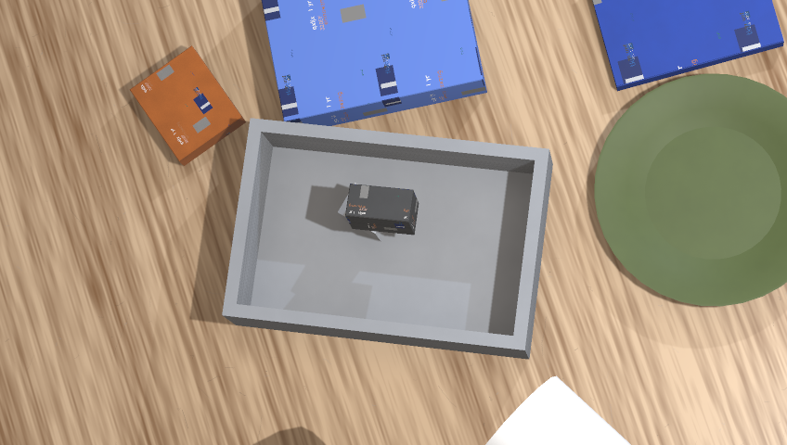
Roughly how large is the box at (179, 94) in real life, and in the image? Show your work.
True span: about 9.7 cm
Opposite edges: (161, 68), (214, 144)
Span in pixels = sqrt((214 - 161)^2 + (144 - 68)^2) = 93 px
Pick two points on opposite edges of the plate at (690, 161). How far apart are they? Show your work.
True span: about 22.9 cm
Opposite edges: (690, 76), (690, 303)
Span in pixels = 303 - 76 = 227 px
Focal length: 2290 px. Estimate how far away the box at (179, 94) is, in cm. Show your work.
Distance = focal length * true span / span in pixels = 2290 * 9.7 / 93 = 238.8 cm
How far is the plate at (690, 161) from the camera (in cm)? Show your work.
Distance = focal length * true span / span in pixels = 2290 * 22.9 / 227 = 231.0 cm
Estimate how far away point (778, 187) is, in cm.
228.5
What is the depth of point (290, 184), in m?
2.345
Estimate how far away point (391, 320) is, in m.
2.308
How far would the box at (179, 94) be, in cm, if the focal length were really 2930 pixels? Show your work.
Distance = focal length * true span / span in pixels = 2930 * 9.7 / 93 = 305.6 cm
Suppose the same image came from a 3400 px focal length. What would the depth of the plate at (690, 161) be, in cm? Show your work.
Distance = focal length * true span / span in pixels = 3400 * 22.9 / 227 = 343.0 cm
